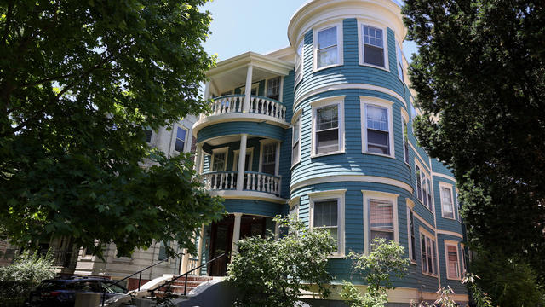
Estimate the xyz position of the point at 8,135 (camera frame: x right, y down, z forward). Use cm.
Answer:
(-500, -35, 709)

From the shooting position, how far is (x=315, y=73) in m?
15.4

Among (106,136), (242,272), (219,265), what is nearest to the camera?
(106,136)

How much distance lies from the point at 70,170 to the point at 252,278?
650 centimetres

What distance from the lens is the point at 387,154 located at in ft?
45.4

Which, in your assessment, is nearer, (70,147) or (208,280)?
(70,147)

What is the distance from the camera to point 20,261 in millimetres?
17359

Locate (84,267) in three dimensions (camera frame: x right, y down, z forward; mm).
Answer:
(-10914, 6608, 21719)

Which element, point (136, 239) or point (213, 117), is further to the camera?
point (213, 117)

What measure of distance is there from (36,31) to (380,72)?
38.0 ft

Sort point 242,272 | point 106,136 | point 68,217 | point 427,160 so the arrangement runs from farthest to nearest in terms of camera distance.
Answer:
point 427,160 → point 242,272 → point 106,136 → point 68,217

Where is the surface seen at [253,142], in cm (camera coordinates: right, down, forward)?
(-94, -52, 1830)

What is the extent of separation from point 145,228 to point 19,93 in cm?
446

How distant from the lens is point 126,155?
8.23 meters

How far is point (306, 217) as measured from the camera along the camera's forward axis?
44.7ft

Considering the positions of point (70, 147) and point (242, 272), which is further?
point (242, 272)

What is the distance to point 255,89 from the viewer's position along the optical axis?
19750mm

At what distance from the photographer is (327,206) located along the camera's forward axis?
1332cm

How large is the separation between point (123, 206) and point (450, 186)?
77.9ft

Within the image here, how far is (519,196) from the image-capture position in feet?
36.3

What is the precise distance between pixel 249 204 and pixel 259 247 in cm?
441

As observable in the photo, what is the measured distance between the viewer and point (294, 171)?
15180 millimetres

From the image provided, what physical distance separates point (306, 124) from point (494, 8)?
25.2 ft
